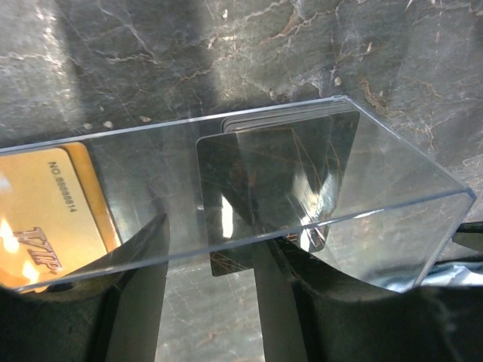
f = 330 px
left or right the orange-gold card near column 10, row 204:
left
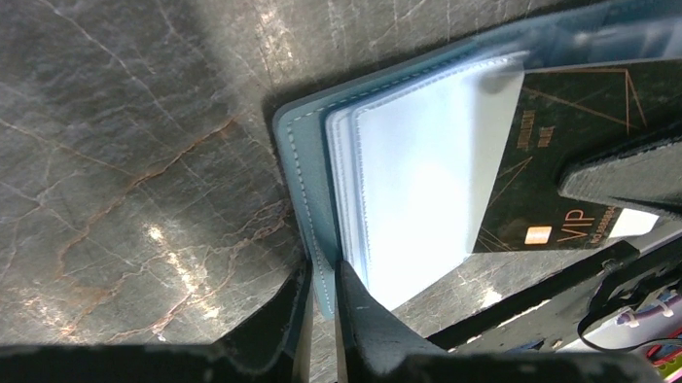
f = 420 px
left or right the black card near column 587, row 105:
right
